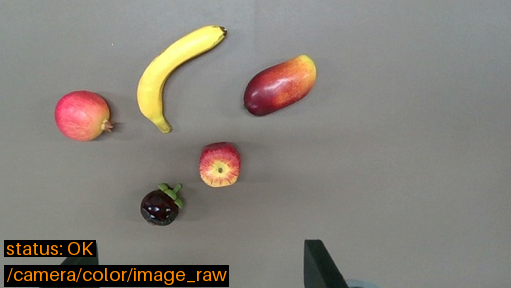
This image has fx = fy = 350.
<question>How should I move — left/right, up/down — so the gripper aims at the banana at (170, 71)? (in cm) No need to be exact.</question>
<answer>Left 7 cm, up 10 cm.</answer>
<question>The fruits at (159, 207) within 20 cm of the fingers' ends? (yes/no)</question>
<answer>No.</answer>
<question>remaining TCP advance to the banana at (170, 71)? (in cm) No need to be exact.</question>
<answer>38 cm.</answer>
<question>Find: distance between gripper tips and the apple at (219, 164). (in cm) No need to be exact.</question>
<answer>36 cm.</answer>
